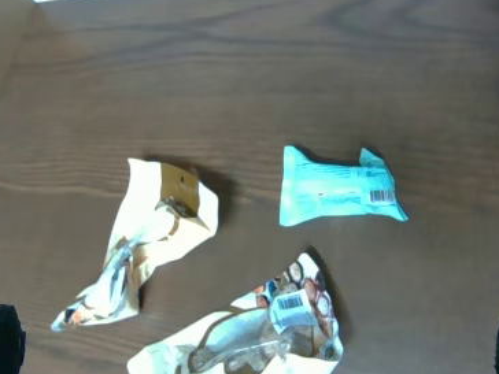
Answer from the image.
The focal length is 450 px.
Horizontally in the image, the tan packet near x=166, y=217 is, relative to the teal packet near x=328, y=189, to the left.
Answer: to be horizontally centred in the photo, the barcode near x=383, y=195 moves left.
